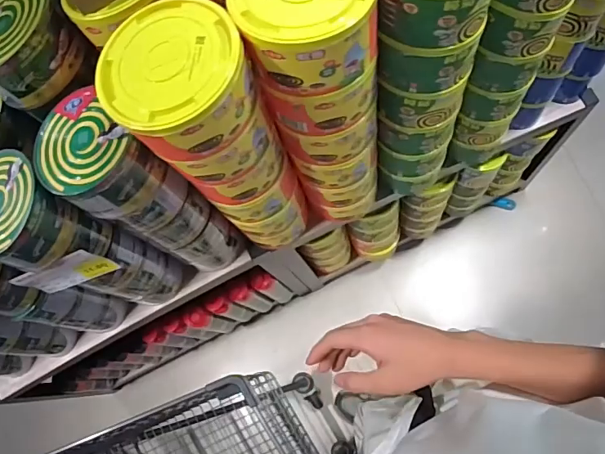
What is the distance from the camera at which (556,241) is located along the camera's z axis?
1.576 metres

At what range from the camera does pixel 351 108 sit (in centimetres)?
55.4

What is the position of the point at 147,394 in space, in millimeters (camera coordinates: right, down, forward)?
(-520, 535, 1530)

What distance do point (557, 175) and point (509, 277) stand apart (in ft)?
1.410

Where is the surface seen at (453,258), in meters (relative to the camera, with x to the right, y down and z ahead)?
(0.496, 0.099, 1.606)

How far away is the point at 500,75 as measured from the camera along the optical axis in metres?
0.655

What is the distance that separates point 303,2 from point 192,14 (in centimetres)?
10.2

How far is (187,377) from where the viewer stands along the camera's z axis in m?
1.522

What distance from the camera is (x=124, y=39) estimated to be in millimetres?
433

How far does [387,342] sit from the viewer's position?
47.3 cm

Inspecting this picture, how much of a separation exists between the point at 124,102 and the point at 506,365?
430 mm

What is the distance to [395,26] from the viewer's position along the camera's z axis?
1.613 feet

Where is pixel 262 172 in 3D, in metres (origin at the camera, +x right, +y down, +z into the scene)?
(-0.052, -0.070, 0.644)

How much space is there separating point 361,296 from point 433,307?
23.2 centimetres

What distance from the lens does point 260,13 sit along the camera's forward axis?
1.407 ft

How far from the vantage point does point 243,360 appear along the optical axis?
4.888 feet

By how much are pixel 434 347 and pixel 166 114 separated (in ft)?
1.067
